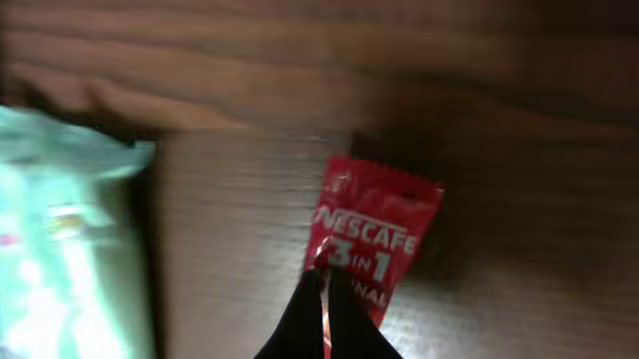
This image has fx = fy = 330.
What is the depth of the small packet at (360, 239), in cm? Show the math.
Real size ≈ 3.0 cm
Edge pixels: (312, 224), (415, 256)
Size in the image = √((415 - 312)² + (256 - 224)²) = 108 px
Depth = focal length · real size / size in the image = 330 · 3.0 / 108 = 9.2 cm
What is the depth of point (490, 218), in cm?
9.4
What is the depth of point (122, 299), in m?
0.11
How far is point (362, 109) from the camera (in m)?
0.10
